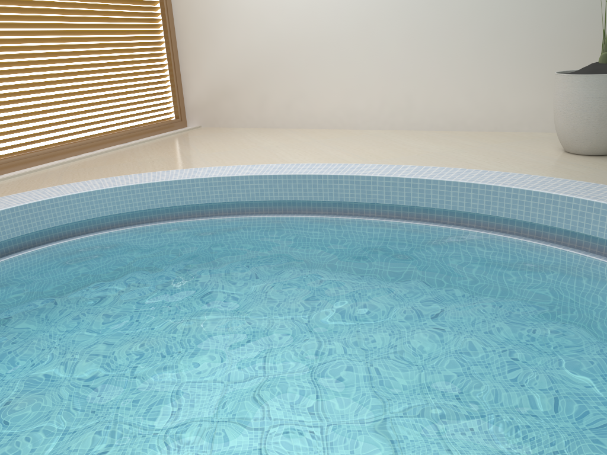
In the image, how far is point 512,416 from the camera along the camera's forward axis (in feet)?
5.88

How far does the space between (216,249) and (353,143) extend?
2.39 metres

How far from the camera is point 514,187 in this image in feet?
10.6

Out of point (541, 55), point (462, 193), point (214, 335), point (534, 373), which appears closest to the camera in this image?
point (534, 373)

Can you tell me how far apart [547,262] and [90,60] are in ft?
17.3

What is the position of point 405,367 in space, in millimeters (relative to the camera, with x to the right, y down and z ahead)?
(407, 558, 2092)

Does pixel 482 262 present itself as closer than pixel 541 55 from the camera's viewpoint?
Yes

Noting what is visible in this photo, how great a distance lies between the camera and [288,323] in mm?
2474

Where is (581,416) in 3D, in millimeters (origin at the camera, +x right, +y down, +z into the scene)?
(938, 639, 1773)

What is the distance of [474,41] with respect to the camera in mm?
5343

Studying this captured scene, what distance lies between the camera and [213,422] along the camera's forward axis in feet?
6.07

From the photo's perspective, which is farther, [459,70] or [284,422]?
[459,70]

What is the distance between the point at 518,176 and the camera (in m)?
3.45

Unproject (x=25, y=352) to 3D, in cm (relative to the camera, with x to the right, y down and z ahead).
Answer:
(-125, 56, 236)

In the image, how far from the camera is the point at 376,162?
4.48m

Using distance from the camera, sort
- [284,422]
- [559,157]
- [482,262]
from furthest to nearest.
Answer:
[559,157], [482,262], [284,422]

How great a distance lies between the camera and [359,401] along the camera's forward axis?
1911 millimetres

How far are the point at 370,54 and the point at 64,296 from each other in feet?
14.0

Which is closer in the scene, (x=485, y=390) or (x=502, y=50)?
(x=485, y=390)

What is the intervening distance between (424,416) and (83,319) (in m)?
1.73

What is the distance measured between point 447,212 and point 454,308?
127 cm

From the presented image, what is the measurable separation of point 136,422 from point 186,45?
5.86 metres

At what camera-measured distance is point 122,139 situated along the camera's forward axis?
242 inches
